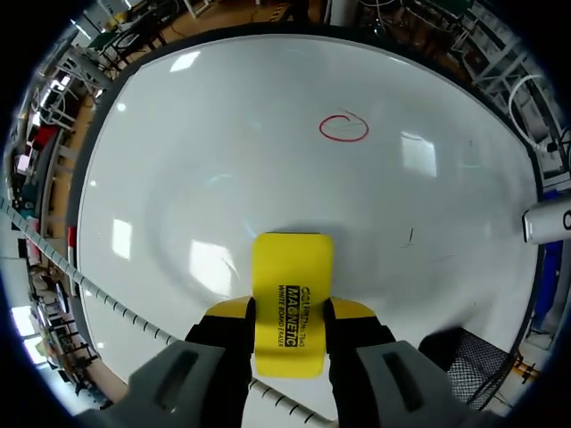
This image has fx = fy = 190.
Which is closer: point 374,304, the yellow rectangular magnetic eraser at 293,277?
The yellow rectangular magnetic eraser at 293,277
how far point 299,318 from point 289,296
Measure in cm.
1.5 centimeters
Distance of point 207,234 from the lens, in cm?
14.1 centimeters
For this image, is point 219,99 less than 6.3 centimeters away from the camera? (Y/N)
N
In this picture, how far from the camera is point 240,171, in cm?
14.4 centimeters
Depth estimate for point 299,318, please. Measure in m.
0.096 meters
